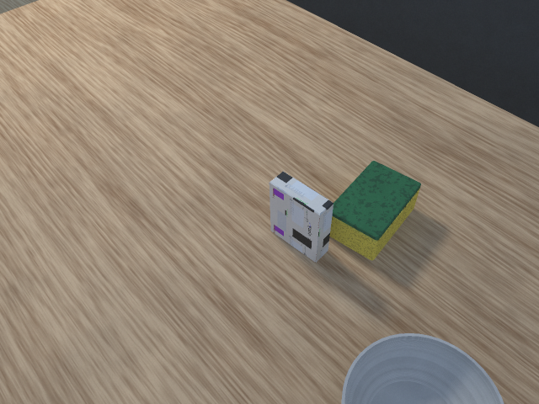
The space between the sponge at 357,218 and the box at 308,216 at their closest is 0.014 m.
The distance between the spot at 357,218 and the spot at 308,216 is 0.054 m.
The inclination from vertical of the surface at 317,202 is 90°.
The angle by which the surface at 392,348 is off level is 71°.
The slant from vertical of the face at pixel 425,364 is 37°.
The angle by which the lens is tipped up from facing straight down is 41°.
